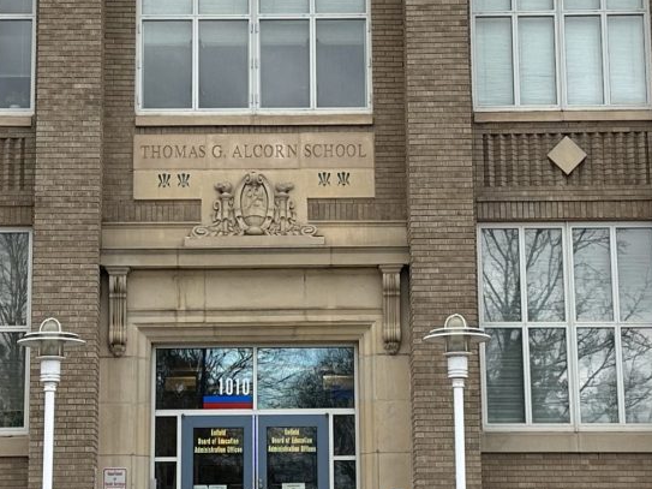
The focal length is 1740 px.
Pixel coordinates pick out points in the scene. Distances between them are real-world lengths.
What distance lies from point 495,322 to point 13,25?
6.82m

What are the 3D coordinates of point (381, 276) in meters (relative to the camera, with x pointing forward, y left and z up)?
(20.32, -0.64, -0.38)

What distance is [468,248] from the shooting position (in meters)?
19.9

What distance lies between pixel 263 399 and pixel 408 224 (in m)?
2.67

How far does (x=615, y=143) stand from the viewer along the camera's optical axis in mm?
20750

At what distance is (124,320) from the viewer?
20082mm

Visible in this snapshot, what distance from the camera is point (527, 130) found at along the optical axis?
20.7 metres

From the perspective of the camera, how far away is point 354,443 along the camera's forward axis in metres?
20.2

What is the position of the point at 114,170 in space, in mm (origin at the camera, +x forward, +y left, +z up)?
(20502, 2505, 882)

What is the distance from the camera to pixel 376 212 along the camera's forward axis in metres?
20.5

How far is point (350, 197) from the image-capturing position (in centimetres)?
2050

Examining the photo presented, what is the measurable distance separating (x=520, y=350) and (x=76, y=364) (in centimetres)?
516

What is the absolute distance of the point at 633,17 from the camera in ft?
69.4

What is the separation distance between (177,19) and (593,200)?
5.46 metres

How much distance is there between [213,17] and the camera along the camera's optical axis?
829 inches

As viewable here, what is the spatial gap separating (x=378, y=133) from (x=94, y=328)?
4.12 metres

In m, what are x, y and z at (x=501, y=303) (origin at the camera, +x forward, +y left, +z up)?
(20.51, -2.06, -0.69)

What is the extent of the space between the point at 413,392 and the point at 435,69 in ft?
12.4
